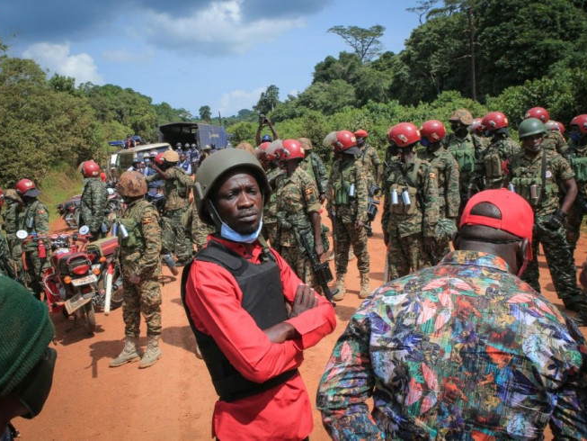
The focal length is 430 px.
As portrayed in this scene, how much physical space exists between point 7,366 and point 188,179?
8.83 metres

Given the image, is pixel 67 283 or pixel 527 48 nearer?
pixel 67 283

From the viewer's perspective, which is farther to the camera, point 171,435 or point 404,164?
point 404,164

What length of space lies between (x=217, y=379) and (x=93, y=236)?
7154 millimetres

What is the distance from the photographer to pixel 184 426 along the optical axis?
13.9ft

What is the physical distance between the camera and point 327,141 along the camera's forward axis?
800 centimetres

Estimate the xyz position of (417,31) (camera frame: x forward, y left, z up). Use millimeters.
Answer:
(35729, -10267, 15584)

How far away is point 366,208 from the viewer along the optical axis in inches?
248

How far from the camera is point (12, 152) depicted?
1858 centimetres

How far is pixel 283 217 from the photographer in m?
6.16

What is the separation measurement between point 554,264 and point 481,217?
4652 mm

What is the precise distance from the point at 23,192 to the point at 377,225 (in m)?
8.24

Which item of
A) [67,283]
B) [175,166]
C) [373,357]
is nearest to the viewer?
[373,357]

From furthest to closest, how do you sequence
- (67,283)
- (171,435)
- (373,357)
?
1. (67,283)
2. (171,435)
3. (373,357)

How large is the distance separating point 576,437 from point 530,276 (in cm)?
480

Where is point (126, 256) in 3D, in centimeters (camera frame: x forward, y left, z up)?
(524, 203, -43)

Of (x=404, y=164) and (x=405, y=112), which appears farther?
(x=405, y=112)

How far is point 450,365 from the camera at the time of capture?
1.47 meters

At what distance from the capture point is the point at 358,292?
23.7ft

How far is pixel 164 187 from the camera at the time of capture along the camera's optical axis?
10036mm

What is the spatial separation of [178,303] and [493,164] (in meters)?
5.87

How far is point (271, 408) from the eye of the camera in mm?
2096

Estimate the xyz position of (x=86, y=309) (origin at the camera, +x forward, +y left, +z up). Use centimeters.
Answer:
(653, 313, -134)
